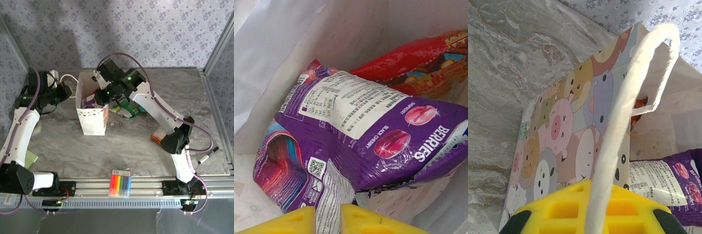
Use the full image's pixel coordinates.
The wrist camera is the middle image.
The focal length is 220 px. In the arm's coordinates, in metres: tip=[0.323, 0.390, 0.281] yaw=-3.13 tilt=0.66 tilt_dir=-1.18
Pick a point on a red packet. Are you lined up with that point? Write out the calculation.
Red packet: at (425, 61)
Spot straight below the gripper: (341, 205)
Gap right in the image ≈ 0.057 m
Gap up in the image ≈ 0.095 m
Image right, in the arm's axes = (cos(yaw), sin(yaw)) = (cos(-3.13), sin(-3.13)) = (-1.000, -0.012)
Image up, in the arm's axes = (-sin(yaw), cos(yaw)) = (0.012, -1.000)
Move = gap right × image right + gap up × image up = 0.057 × (-1.000, -0.012) + 0.095 × (0.012, -1.000) = (-0.056, -0.096) m
Target = tip + move = (0.323, 0.390) + (-0.056, -0.096) = (0.267, 0.294) m
Distance to move = √((-0.056)² + (-0.096)²) = 0.111 m
Lined up (within 0.02 m)? 0.111 ≥ 0.02, so no
